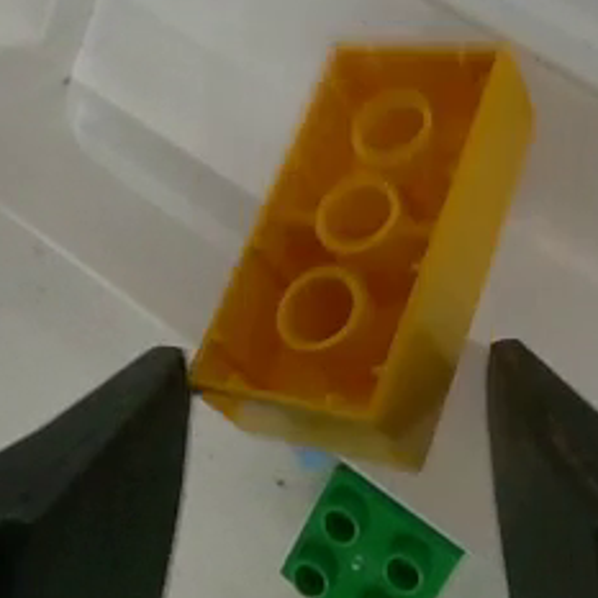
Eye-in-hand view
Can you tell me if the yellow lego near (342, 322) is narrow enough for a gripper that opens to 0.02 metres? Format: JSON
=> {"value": false}
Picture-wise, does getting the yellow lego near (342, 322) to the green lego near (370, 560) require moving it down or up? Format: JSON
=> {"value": "down"}
